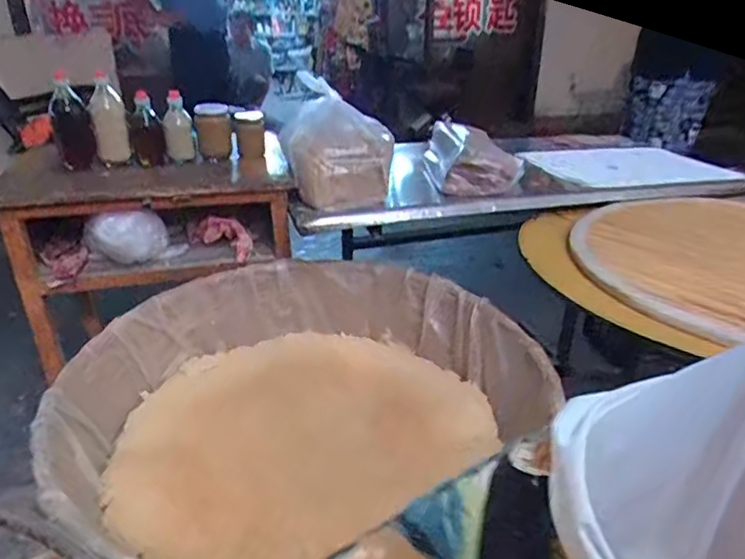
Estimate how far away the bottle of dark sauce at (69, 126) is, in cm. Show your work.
Edges: (57, 71), (82, 170)
True span: about 22.3 cm
Span in the image = sqrt((82 - 57)^2 + (170 - 71)^2) = 102 px
Focal length: about 570 px
Depth = focal length * true span / span in the image = 570 * 22.3 / 102 = 124.6 cm
